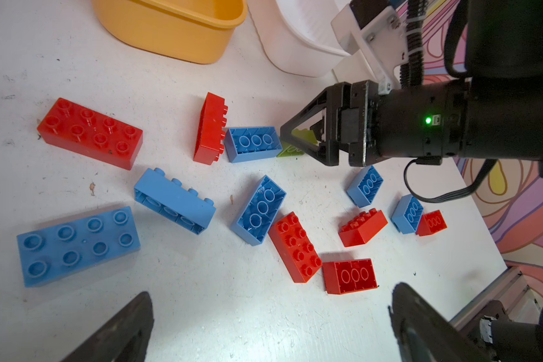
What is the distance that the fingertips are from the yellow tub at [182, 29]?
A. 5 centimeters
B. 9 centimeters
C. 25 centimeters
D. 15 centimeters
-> C
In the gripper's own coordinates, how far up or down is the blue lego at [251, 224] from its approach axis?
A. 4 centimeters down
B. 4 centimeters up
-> A
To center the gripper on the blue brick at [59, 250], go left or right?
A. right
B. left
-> B
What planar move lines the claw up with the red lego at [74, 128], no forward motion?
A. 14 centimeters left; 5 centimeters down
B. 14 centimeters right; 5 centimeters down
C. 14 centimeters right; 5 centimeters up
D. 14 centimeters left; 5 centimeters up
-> D
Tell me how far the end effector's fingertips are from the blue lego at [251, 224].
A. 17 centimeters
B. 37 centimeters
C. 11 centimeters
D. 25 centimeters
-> C
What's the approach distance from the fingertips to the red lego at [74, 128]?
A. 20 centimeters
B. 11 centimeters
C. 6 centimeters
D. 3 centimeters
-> B
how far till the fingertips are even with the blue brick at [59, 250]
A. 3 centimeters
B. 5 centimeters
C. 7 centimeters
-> B
